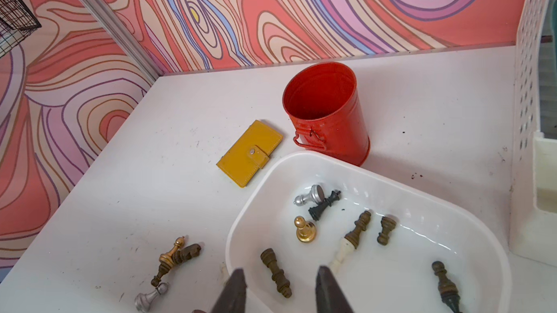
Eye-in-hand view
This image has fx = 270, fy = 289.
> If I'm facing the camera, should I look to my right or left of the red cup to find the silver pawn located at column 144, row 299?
Right.
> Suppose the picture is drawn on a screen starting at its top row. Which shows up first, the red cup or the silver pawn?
The red cup.
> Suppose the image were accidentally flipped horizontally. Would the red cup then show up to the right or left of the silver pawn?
Left.
